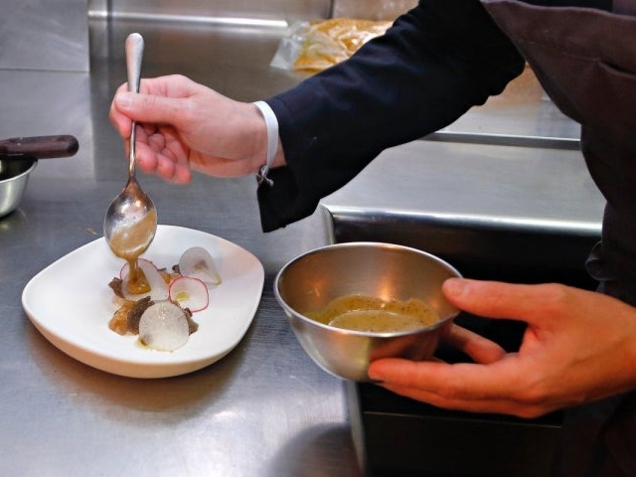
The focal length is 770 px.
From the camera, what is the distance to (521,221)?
1.12 meters

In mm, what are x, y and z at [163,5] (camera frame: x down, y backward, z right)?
(-562, -1856, -372)

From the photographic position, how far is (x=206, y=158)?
92 centimetres

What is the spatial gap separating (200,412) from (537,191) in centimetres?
71

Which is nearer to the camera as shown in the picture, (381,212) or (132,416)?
(132,416)

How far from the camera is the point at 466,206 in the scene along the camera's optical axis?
115 centimetres

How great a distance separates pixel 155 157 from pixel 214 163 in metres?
0.08

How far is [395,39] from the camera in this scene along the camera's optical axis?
91 cm

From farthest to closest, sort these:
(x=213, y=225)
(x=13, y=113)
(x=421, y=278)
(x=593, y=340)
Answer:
(x=13, y=113), (x=213, y=225), (x=421, y=278), (x=593, y=340)

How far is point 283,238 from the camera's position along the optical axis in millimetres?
1021

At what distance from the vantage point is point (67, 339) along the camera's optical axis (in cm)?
74

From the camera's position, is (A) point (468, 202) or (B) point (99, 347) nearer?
(B) point (99, 347)

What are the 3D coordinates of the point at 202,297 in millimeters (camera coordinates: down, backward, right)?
(65, -846, -127)

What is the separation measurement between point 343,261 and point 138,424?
10.0 inches

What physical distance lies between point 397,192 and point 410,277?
41 centimetres

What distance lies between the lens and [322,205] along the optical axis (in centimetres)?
110

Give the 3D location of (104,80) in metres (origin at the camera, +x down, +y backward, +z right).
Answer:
(-0.32, -1.54, -0.43)

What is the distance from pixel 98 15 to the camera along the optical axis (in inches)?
73.0

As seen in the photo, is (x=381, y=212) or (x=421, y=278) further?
(x=381, y=212)

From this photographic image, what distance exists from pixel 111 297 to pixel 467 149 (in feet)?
2.43

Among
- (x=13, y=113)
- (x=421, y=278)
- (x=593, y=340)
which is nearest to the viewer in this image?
(x=593, y=340)

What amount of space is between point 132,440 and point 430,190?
66 cm

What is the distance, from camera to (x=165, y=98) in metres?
0.83
